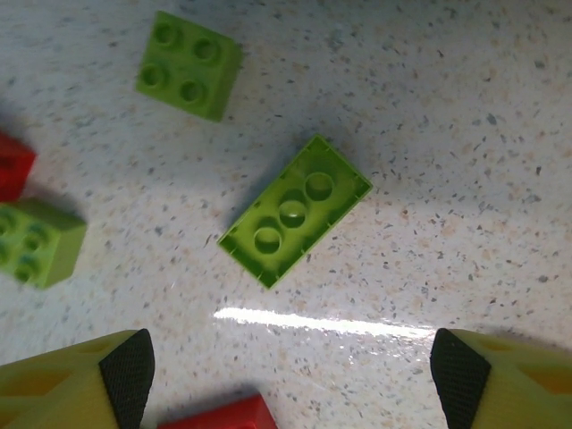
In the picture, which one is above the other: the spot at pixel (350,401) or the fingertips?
The fingertips.
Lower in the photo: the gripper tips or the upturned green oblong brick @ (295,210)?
The gripper tips.
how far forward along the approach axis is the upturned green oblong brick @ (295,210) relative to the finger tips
2.7 inches.
